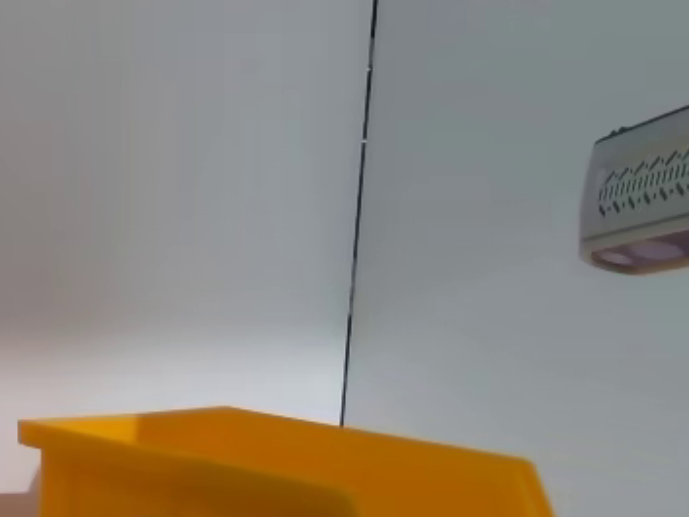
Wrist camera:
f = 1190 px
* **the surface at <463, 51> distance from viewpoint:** 88.4 centimeters
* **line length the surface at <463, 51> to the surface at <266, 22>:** 17.1 centimeters
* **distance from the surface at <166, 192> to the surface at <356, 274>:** 25.1 centimeters
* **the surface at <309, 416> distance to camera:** 86.7 centimeters
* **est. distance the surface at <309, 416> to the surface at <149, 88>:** 29.9 centimeters
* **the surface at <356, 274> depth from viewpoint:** 91.2 centimeters
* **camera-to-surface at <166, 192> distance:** 69.3 centimeters
